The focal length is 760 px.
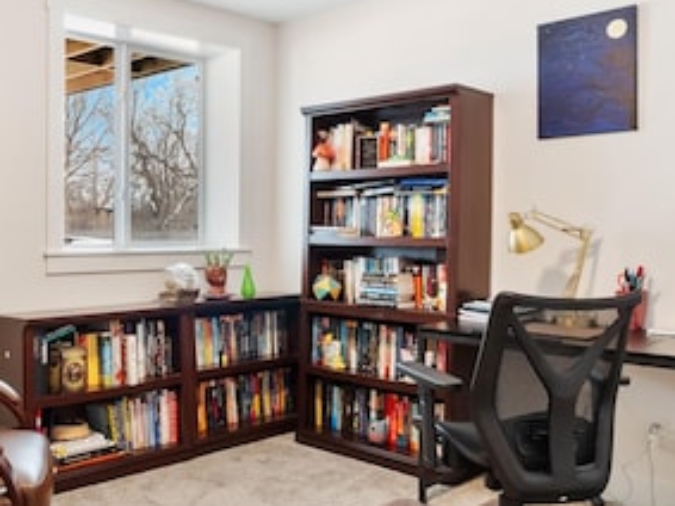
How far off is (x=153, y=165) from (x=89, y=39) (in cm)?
81

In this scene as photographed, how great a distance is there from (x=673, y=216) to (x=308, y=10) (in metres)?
2.22

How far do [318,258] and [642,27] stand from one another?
1.85 m

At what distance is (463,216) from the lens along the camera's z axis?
370cm

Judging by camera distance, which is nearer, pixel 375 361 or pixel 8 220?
pixel 8 220

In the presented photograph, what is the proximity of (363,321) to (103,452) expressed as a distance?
4.86 feet

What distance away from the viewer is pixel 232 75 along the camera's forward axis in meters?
4.48

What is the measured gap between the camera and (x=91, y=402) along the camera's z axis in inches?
136

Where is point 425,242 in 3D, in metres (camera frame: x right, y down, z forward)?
(0.39, -0.06, 3.75)

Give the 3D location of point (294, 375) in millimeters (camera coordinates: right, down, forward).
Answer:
(-266, 705, 4427)

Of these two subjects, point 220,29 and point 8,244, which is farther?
point 220,29

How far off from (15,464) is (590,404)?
1.76 m

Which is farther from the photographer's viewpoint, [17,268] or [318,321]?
[318,321]

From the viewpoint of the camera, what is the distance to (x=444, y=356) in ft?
12.1

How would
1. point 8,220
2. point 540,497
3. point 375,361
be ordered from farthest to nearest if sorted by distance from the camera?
1. point 375,361
2. point 8,220
3. point 540,497

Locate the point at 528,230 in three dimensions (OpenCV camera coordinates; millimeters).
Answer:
(800, -105, 3541)

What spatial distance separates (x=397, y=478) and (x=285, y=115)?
7.27 ft

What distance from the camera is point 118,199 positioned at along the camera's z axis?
4.06 metres

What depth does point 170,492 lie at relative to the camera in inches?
129

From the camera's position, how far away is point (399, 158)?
3.89 meters

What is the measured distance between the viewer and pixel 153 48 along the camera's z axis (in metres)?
4.23

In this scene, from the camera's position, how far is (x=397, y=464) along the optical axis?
377cm

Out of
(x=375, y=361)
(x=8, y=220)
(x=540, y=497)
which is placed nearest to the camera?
(x=540, y=497)
